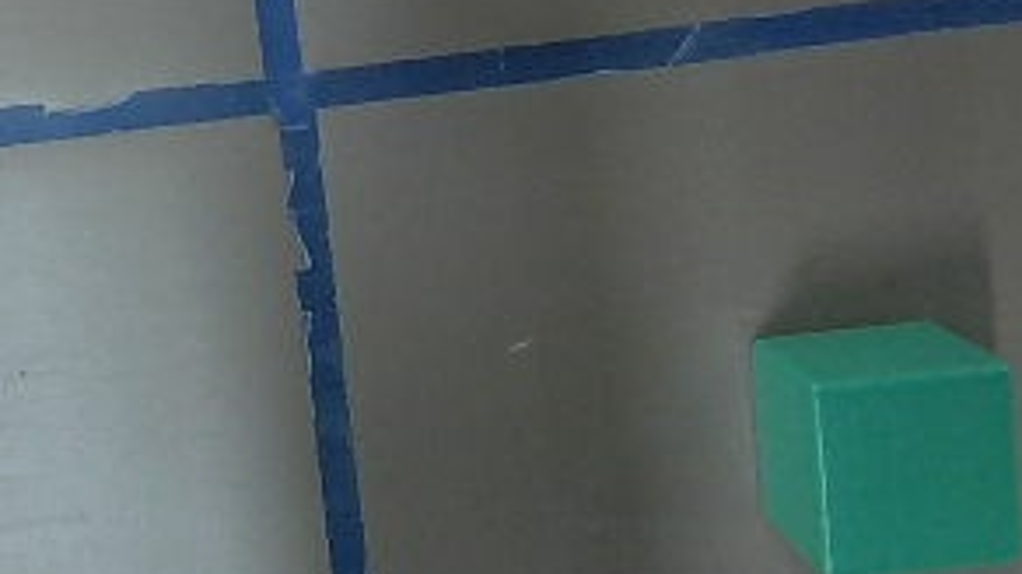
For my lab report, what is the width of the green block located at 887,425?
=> 63 mm
